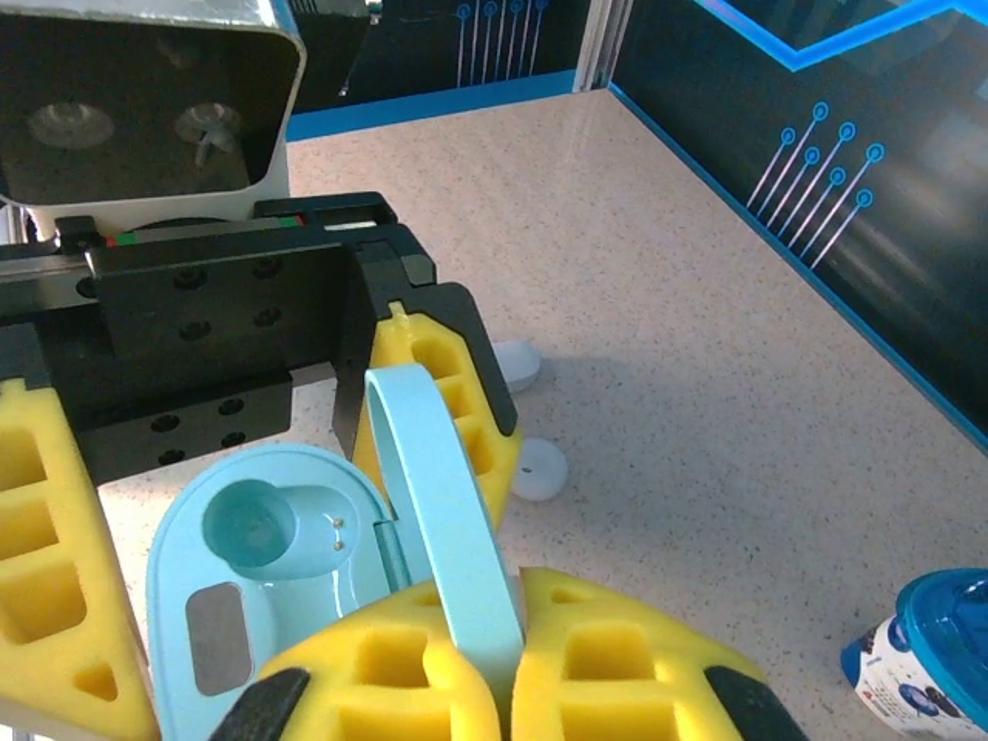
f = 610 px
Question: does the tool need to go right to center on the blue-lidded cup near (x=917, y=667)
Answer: Yes.

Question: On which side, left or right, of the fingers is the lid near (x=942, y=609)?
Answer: Right.

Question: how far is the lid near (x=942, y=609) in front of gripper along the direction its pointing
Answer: Close to 17.2 cm.

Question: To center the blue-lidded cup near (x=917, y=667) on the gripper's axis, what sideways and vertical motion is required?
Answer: The gripper should go 23.6 cm to the right and 22.5 cm down.

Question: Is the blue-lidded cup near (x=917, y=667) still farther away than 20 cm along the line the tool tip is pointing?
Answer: No.

